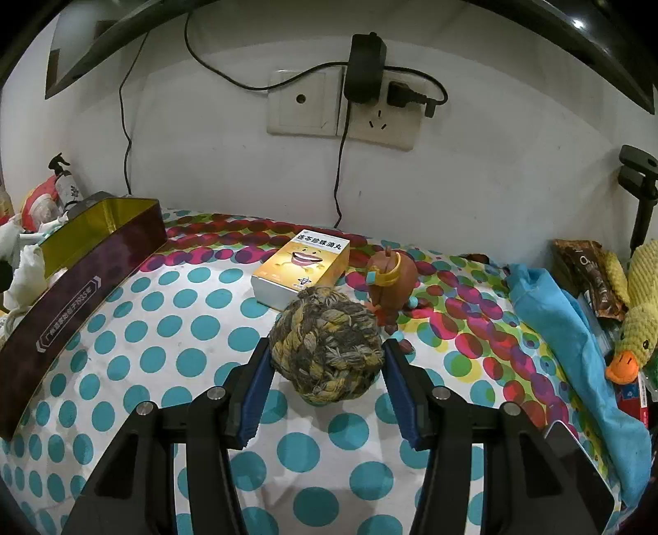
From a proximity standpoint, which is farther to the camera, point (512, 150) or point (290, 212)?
point (290, 212)

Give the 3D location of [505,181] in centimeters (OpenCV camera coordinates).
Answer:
(20.9, -11.5, 22.8)

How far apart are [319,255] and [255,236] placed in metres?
0.12

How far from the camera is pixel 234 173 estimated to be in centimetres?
30.0

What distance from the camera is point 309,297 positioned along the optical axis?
108mm

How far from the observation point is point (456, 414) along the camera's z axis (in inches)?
2.47

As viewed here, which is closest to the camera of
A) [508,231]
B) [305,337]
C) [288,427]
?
[305,337]

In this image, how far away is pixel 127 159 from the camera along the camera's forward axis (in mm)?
309

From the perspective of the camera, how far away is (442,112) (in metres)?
0.20

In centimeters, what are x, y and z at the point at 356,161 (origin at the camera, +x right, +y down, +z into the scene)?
(3.2, -13.4, 26.3)

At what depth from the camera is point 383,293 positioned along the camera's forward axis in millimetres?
168

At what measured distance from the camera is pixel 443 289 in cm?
24.0

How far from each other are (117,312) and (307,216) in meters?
0.25

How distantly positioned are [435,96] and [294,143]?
167mm

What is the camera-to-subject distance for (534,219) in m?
0.24

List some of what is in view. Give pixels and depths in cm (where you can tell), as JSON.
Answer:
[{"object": "polka-dot cloth", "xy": [173, 329], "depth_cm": 17.5}, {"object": "woven rope ball", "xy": [327, 354]}, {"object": "plush duck", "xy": [633, 333]}, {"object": "yellow medicine box", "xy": [304, 263], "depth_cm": 20.5}, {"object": "blue cloth", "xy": [551, 312]}]

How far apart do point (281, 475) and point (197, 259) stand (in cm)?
22.3

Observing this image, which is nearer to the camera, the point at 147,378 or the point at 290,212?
the point at 147,378
